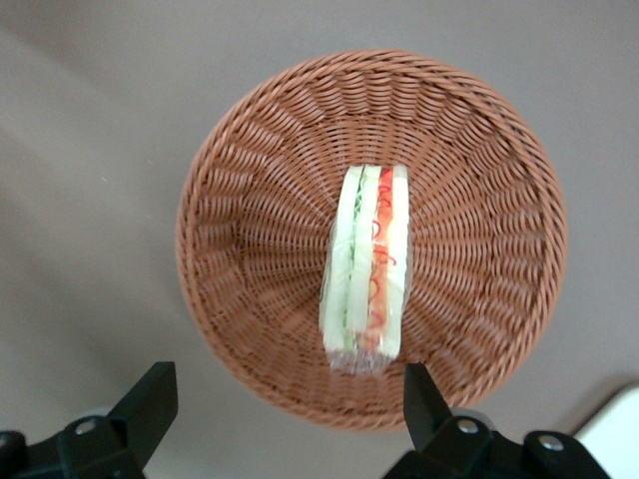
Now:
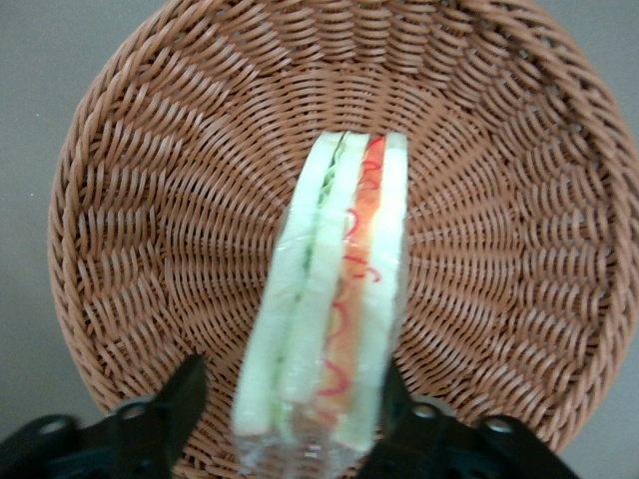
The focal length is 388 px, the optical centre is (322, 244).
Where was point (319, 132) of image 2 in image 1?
[347, 165]
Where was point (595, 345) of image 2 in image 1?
[535, 298]
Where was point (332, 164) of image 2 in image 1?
[359, 190]
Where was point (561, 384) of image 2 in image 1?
[516, 325]
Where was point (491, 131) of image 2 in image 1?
[466, 156]
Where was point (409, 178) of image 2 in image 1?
[410, 193]
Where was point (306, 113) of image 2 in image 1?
[337, 152]
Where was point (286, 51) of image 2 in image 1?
[321, 111]
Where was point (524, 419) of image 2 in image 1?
[493, 350]
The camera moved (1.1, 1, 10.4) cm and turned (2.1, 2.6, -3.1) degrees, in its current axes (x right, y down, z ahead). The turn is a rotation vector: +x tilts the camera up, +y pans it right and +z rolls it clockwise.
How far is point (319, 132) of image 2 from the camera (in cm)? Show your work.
Match in image 1: (347, 165)
Lens distortion: small
Without the rotation = (347, 165) rotated by (-2.1, -2.6, 3.1) degrees = (333, 181)
Shift in y = 181 − 132 = 49 px
Pixels from centre = 181 − 244 = -63 px
Depth = (focal length × move down − pixels from centre × move ahead) / shift = (388 × 1 − (-63) × 10.4) / 49 = (388 − (-655.2)) / 49 = 1043.2 / 49 = 21.3 cm
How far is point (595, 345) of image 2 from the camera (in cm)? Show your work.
Match in image 1: (535, 298)
Lens distortion: small
Without the rotation = (535, 298) rotated by (-2.1, -2.6, 3.1) degrees = (510, 322)
Shift in x = 510 − 595 = -85 px
Pixels from centre = 510 − 322 = 188 px
Depth = (focal length × move right − pixels from centre × move ahead) / shift = (388 × 1.1 − 188 × 10.4) / (-85) = (426.8 − 1955.2) / (-85) = -1528.4 / (-85) = 18.0 cm
